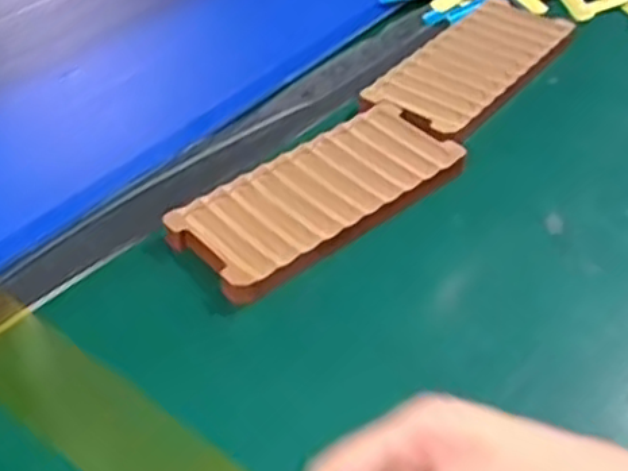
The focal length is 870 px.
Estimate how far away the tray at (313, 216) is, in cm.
51.3
